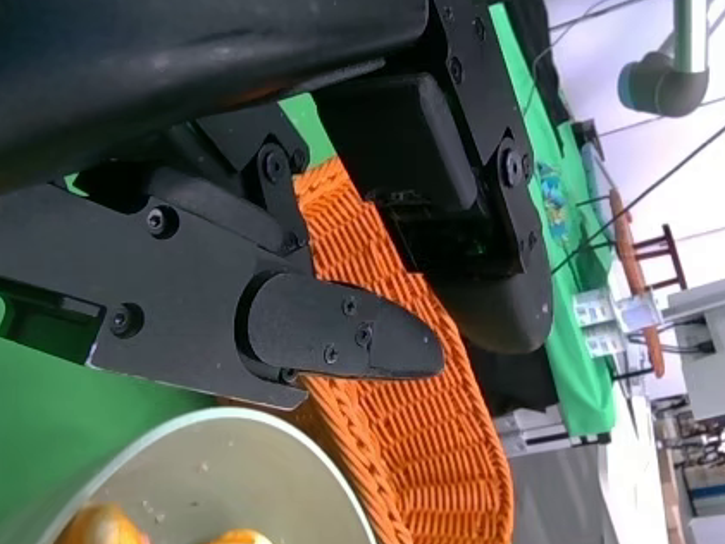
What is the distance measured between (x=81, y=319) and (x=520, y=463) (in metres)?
1.09

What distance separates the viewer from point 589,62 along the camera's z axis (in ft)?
5.78

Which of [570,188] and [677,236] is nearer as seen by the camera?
[570,188]

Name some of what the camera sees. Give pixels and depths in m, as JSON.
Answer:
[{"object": "bowl", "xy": [226, 467], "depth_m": 0.294}]

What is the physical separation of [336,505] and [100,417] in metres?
0.11

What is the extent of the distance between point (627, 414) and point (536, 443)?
0.53 metres

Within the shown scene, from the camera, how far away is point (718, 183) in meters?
1.77

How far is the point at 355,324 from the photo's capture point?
0.14 metres

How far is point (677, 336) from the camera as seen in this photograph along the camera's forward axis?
1.42 metres

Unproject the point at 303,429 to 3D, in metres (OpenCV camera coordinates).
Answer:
(-0.028, 0.076, 0.340)

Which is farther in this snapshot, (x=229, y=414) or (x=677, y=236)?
(x=677, y=236)

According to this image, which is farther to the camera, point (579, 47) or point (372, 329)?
point (579, 47)

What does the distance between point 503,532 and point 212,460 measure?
0.27 metres

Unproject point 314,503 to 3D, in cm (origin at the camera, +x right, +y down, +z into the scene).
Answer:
(-2.0, 10.1, 30.6)

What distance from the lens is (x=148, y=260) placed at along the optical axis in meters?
0.10

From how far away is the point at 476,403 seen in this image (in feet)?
1.65

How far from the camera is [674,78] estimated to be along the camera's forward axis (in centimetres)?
134.2

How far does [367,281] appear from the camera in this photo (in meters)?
0.48
